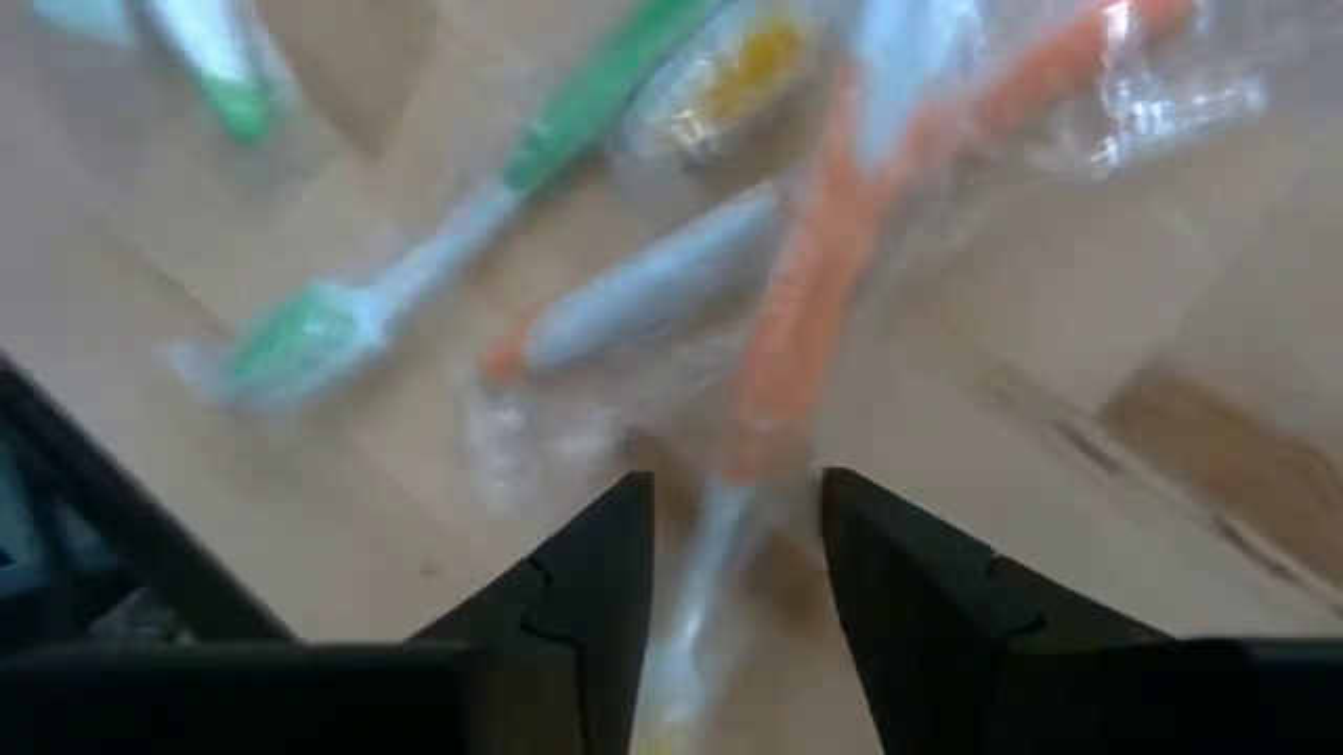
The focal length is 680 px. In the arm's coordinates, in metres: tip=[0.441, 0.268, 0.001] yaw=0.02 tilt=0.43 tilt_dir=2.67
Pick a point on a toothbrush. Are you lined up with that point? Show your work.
Toothbrush: pixel (301, 353)
Spot straight below the gripper: (753, 489)
Gap right in the image: about -0.090 m
Gap up in the image: about 0.020 m
Image right, in the arm's axes = (cos(yaw), sin(yaw)) = (cos(0.02), sin(0.02)) = (1.000, 0.020)
Image up, in the arm's axes = (-sin(yaw), cos(yaw)) = (-0.020, 1.000)
Move = gap right * image right + gap up * image up = -0.090 * (1.000, 0.020) + 0.020 * (-0.020, 1.000) = (-0.090, 0.018) m
Target = tip + move = (0.441, 0.268) + (-0.090, 0.018) = (0.351, 0.286) m
Length of the move = sqrt((-0.090)^2 + 0.018^2) = 0.092 m
Lined up (within 0.02 m)? 0.092 >= 0.02, so no
